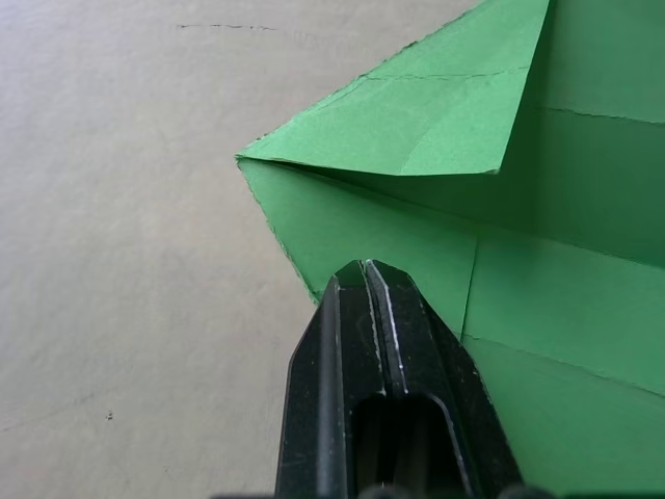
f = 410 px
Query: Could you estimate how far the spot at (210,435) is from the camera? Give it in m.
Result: 0.089 m
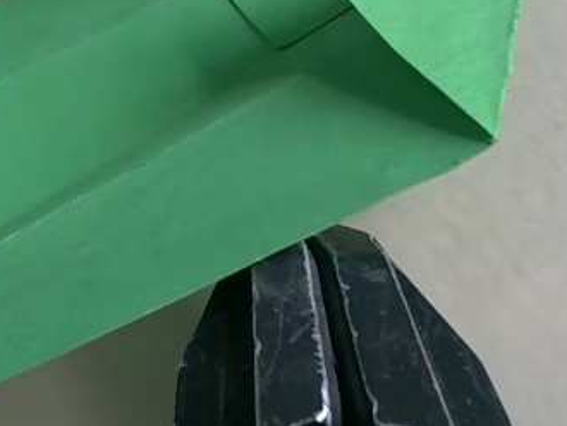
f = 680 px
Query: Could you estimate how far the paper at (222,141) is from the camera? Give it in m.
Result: 0.105 m
